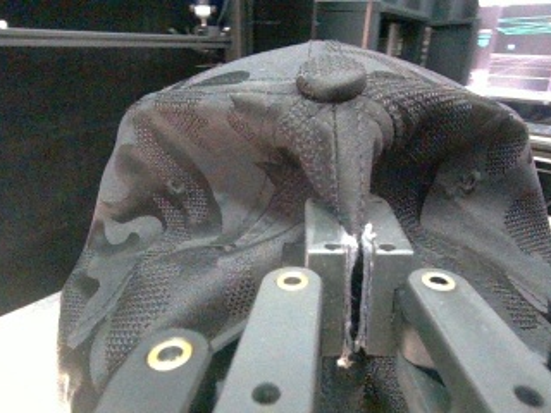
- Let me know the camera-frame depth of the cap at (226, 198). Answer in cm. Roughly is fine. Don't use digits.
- thirteen centimetres
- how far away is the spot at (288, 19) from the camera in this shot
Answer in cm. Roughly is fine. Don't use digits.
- one hundred forty-six centimetres
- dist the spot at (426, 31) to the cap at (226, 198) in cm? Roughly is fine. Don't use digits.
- two hundred centimetres
